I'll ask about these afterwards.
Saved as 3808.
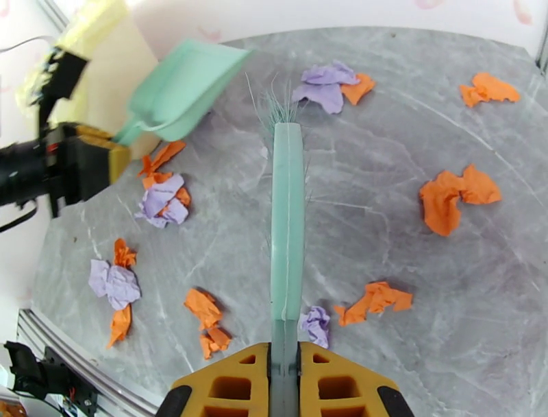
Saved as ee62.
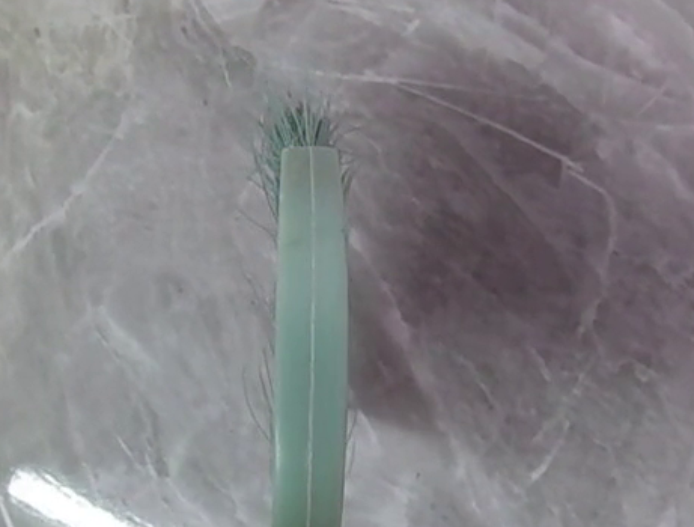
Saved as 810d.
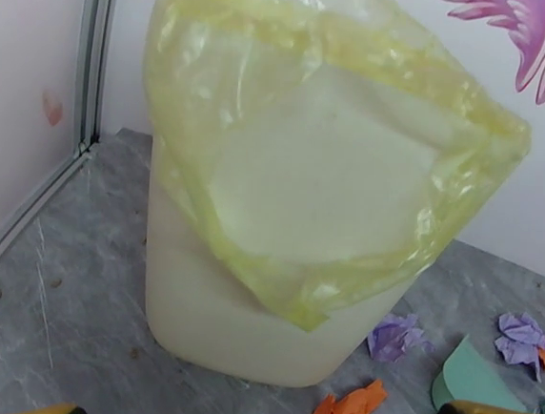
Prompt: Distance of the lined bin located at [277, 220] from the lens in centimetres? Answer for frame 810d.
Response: Estimated at 19.5 centimeters.

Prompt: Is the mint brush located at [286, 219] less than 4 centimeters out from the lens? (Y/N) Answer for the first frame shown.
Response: N

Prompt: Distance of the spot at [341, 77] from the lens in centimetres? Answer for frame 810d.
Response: The depth is 14.5 centimeters.

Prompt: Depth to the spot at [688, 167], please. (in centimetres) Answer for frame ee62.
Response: 24.5 centimeters or so.

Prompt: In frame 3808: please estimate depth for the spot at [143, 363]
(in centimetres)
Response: Somewhere near 32.7 centimeters.

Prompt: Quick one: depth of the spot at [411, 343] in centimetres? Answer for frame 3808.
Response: 25.7 centimeters, roughly.

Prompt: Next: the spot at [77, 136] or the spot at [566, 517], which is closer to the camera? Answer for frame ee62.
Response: That would be the spot at [566, 517].

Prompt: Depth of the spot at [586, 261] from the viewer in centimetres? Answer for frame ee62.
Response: Roughly 24.4 centimeters from the viewpoint.

